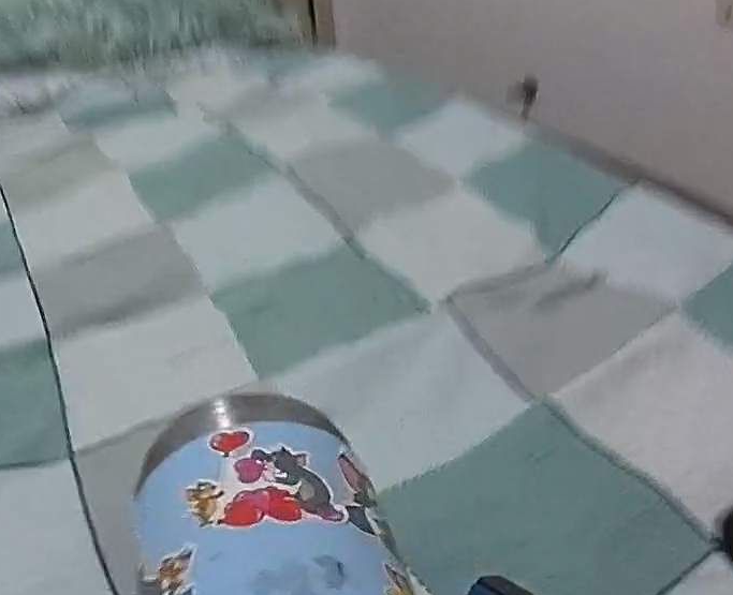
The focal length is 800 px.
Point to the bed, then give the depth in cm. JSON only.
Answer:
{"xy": [324, 229], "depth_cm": 51.4}

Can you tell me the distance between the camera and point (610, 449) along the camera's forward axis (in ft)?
1.056

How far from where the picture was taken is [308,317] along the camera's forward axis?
429mm

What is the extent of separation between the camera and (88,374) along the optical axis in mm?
399

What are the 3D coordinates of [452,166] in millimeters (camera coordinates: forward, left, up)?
(575, -64, 95)

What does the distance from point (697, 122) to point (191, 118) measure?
45.17 inches

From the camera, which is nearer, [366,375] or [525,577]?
[525,577]

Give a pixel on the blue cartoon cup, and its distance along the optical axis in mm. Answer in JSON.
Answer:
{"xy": [281, 594], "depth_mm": 183}

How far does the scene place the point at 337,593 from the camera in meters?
0.186

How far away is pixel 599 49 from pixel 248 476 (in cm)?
163.0

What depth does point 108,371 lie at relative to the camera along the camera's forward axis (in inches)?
15.77

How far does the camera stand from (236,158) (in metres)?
0.623

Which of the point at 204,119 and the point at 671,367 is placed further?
the point at 204,119

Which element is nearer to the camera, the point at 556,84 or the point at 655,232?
the point at 655,232

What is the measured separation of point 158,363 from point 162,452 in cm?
16.4

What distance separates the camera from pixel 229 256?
49.5cm

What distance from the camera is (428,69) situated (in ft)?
7.028

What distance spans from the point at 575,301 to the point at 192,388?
204 millimetres

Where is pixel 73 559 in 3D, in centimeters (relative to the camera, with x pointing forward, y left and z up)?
(28.7, 11.3, -10.2)
